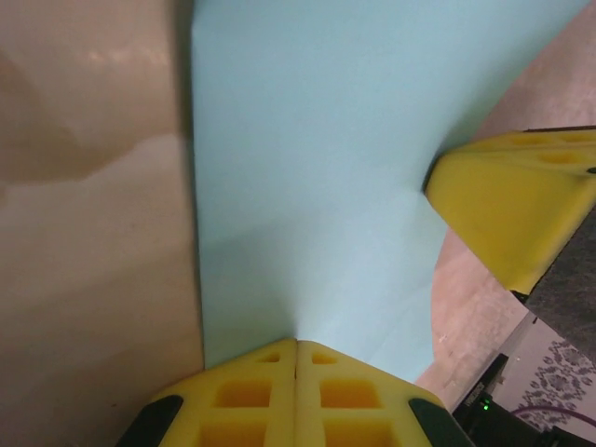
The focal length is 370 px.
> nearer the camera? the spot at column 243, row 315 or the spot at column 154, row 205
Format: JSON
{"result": "spot at column 154, row 205"}
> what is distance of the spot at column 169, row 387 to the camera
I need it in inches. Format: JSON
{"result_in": 2.7}
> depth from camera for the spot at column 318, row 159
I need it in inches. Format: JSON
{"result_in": 2.9}
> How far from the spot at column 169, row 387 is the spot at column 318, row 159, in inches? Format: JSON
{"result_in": 2.0}
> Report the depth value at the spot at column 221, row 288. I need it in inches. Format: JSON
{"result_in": 2.7}
